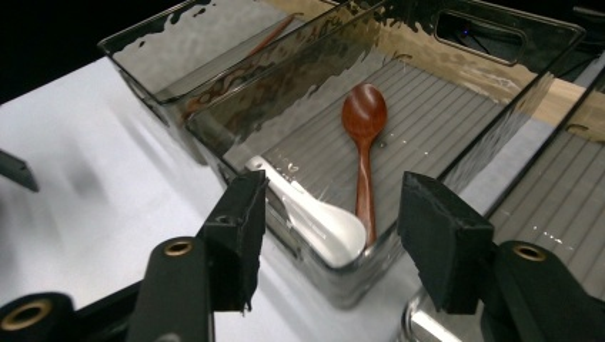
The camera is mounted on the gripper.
| the spot at pixel (276, 19) range from camera | 432 millimetres |
| lens-to-brown wooden spoon @ (363, 136) distance | 273 millimetres |
| sensor-to-spot at pixel (273, 258) distance | 225 millimetres |
| the spot at pixel (351, 230) depth | 221 millimetres |
| sensor-to-white spoon @ (324, 225) distance | 226 millimetres |
